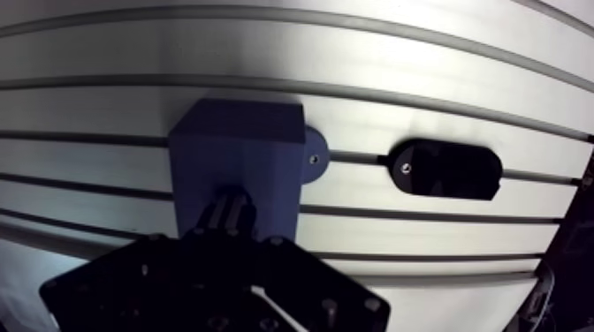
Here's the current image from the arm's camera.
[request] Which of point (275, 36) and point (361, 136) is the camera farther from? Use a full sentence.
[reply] Seen from the camera, of point (275, 36) and point (361, 136) the further one is point (361, 136).
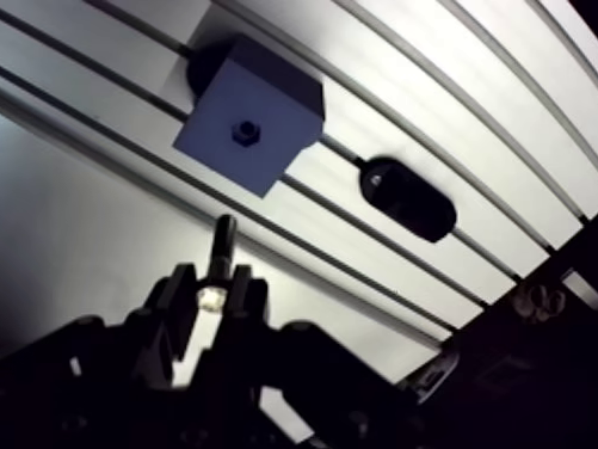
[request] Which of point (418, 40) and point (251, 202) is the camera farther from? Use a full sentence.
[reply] Seen from the camera, of point (418, 40) and point (251, 202) the further one is point (251, 202).
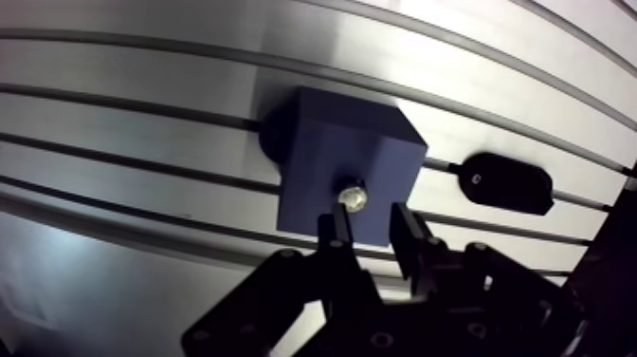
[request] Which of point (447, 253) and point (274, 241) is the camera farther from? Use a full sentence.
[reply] Seen from the camera, of point (447, 253) and point (274, 241) the further one is point (274, 241).
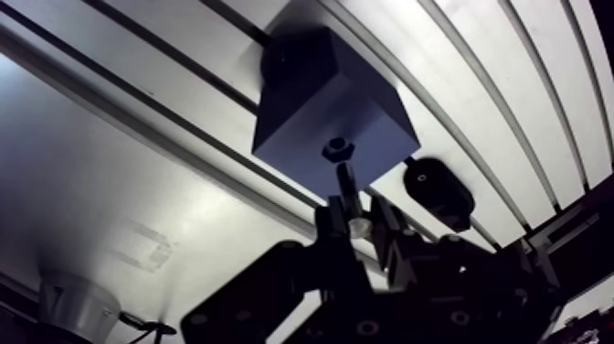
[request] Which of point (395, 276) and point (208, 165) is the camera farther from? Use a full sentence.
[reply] Seen from the camera, of point (395, 276) and point (208, 165) the further one is point (208, 165).
